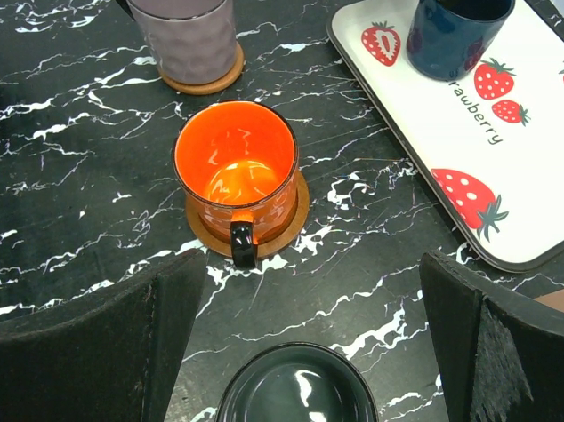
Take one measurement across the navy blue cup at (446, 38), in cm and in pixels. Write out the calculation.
Real size ≈ 8.7 cm
Endpoints: (407, 38), (493, 38)
Size in pixels = 493 - 407 = 86 px
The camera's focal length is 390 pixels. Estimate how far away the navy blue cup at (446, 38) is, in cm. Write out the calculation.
Distance = focal length · real size / size in pixels = 390 · 8.7 / 86 = 39.5 cm
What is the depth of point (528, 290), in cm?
35.0
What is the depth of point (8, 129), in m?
0.362
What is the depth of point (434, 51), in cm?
39.9
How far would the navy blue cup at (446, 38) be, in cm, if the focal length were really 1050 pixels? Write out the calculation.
Distance = focal length · real size / size in pixels = 1050 · 8.7 / 86 = 106.2 cm
